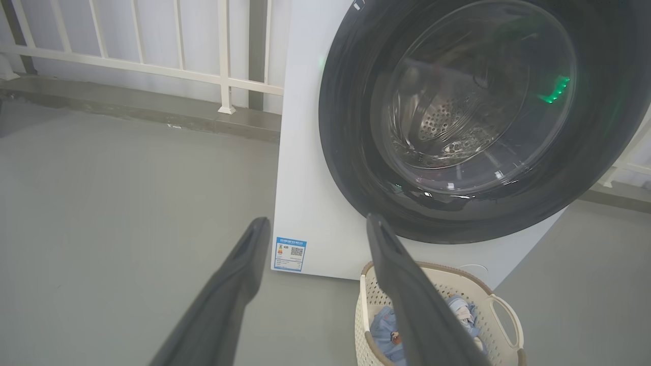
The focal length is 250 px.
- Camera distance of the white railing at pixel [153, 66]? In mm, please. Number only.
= 1068
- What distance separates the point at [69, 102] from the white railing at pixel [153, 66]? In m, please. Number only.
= 0.397
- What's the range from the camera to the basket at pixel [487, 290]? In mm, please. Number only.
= 502
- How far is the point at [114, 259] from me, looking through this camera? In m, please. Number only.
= 0.552
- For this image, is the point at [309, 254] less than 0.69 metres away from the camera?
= Yes
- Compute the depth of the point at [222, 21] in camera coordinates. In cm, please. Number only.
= 95.1
